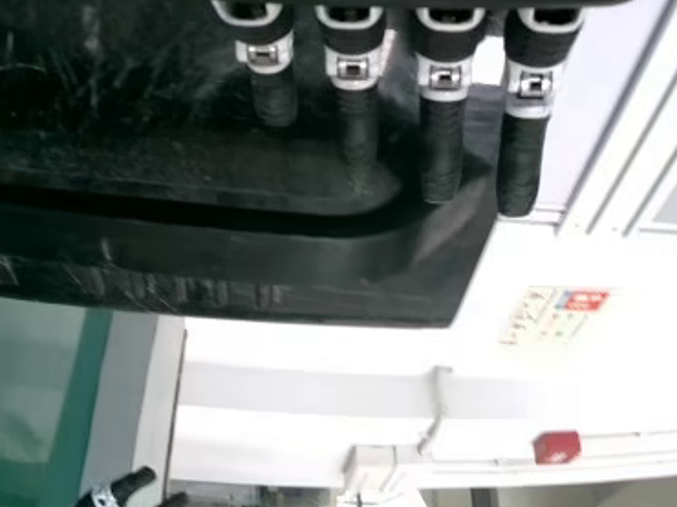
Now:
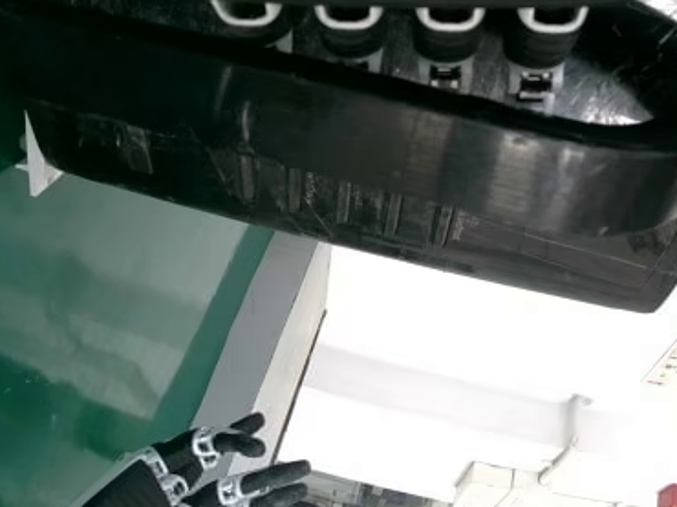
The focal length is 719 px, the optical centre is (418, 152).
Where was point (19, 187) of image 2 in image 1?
out of view
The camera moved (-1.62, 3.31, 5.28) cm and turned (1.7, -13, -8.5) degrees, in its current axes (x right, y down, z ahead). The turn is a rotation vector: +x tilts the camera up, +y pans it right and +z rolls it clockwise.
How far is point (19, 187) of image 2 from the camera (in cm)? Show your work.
Same point in image 1: out of view, so can't triangulate
Depth by eye: about 29.1 cm
